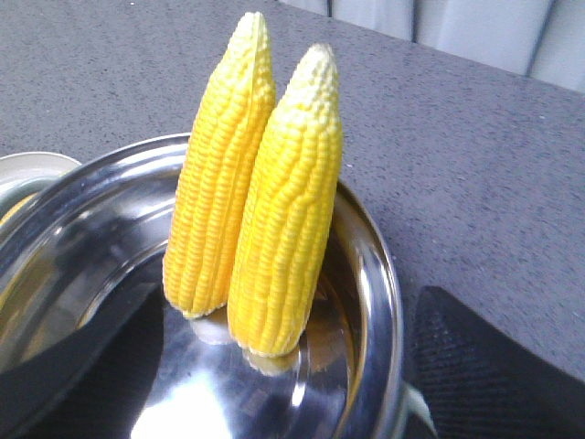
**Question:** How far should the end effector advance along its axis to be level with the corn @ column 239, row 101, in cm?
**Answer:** 13.7 cm

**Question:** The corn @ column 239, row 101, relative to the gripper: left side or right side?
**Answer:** left

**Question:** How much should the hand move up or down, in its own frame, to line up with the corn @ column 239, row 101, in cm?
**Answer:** 3.7 cm up

